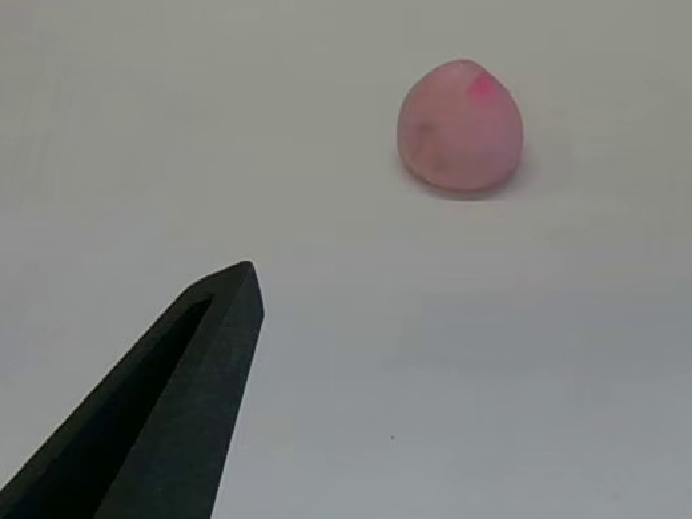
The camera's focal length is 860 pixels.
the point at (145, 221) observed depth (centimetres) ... 42
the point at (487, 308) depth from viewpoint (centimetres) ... 35
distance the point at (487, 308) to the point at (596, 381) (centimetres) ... 6
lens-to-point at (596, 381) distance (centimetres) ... 31
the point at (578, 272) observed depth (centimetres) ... 36
